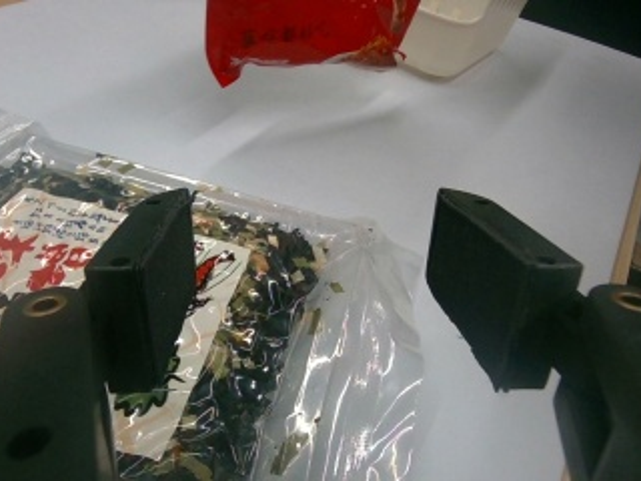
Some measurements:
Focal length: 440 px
**Question:** Point to the tub, then give the depth in centimeters. It may not be in the frame, in which case answer 'None'.
**Answer:** (465, 31), 33.9 centimeters

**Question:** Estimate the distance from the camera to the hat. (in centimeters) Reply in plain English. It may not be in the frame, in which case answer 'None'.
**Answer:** None

